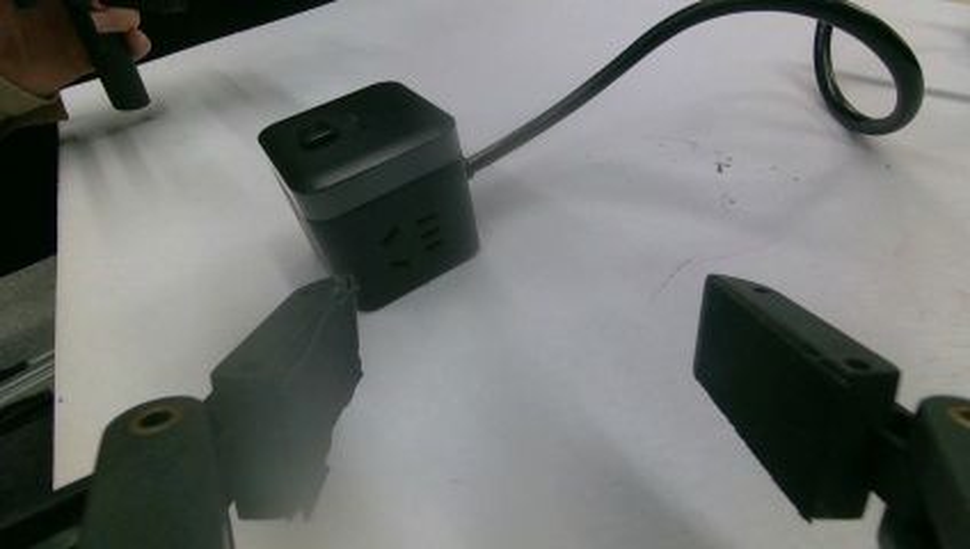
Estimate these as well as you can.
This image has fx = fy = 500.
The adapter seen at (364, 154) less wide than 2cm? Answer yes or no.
no
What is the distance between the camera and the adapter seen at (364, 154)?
approx. 0.158m
